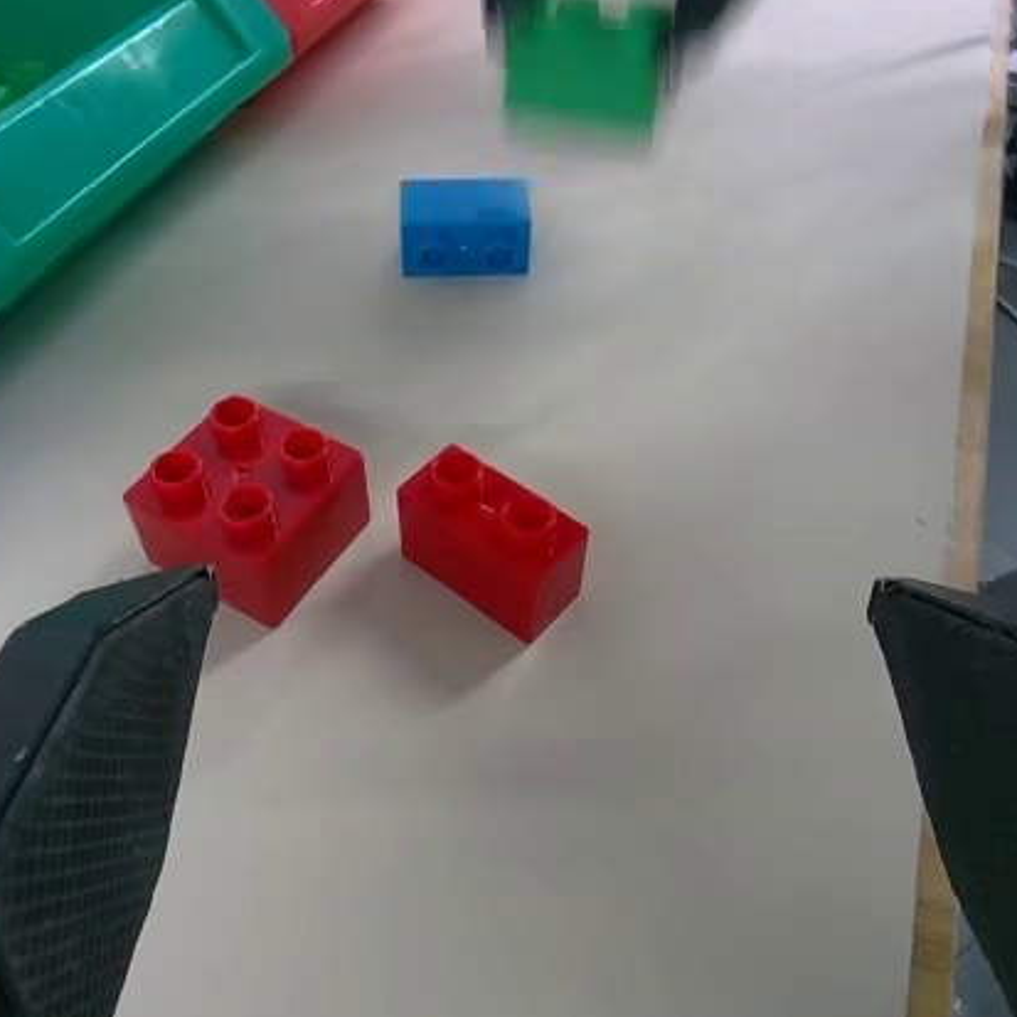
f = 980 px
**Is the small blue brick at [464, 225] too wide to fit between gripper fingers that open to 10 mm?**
Yes

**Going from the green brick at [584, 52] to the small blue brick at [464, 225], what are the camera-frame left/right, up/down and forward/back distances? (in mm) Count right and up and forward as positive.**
-27, -30, 27

